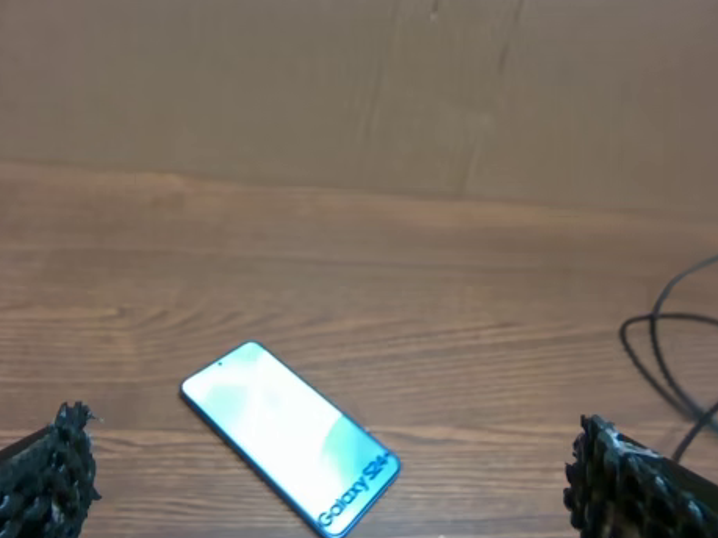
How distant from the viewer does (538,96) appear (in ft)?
2.140

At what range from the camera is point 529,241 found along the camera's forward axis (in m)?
0.651

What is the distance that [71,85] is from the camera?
1.833 feet

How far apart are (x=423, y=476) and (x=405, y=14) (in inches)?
18.99

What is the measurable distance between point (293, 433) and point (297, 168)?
393mm

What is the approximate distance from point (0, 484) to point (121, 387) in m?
0.328

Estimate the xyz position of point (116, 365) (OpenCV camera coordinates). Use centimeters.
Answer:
(-18.7, 7.4, 38.3)

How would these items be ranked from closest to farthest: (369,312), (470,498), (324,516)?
(324,516) → (470,498) → (369,312)

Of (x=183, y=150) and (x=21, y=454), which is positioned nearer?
(x=21, y=454)

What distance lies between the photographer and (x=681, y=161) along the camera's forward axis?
0.740 m

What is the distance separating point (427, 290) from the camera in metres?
0.533

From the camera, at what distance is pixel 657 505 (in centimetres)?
7.5

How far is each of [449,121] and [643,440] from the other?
41.9 centimetres

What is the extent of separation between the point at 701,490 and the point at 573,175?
2.374 ft

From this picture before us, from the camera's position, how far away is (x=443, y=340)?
1.556 feet

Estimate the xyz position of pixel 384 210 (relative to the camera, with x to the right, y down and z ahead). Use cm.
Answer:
(3.1, -7.5, 65.1)

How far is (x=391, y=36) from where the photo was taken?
58.3 cm

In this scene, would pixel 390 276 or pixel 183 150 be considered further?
pixel 183 150

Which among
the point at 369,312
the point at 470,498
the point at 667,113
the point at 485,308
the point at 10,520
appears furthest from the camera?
the point at 667,113

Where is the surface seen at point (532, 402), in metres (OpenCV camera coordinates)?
(0.145, 0.112, 0.431)

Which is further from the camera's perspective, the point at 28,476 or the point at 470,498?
the point at 470,498

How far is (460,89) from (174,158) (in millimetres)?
366

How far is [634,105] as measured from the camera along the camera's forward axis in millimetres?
679
